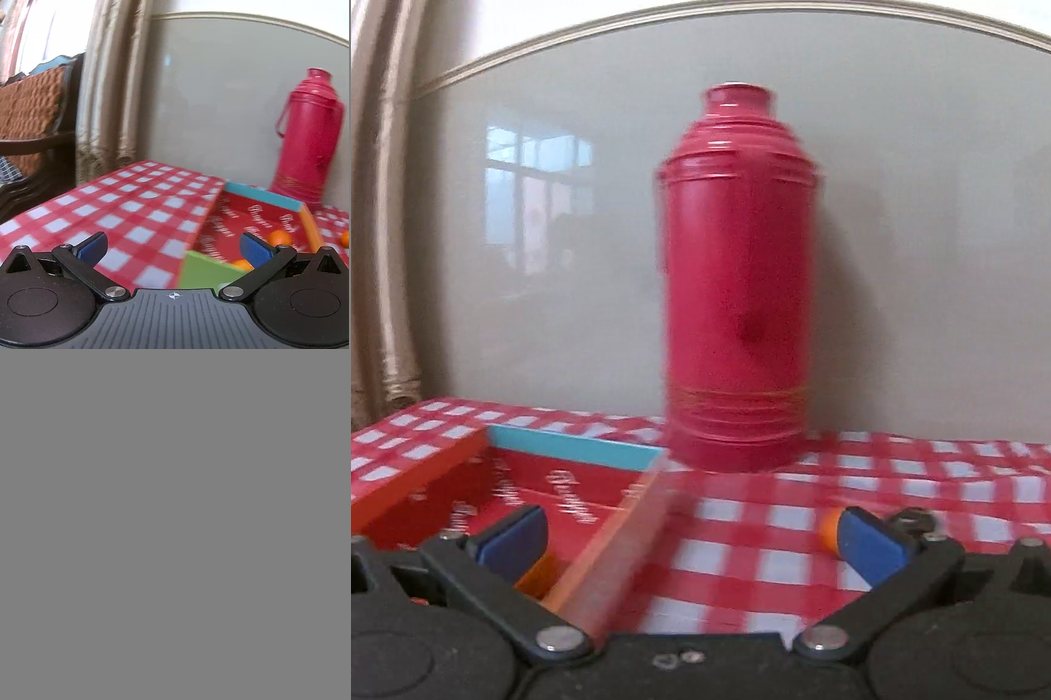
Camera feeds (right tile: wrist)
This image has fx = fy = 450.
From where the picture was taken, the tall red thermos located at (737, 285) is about 35.9cm away.
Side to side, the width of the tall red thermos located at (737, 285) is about 13.5cm.
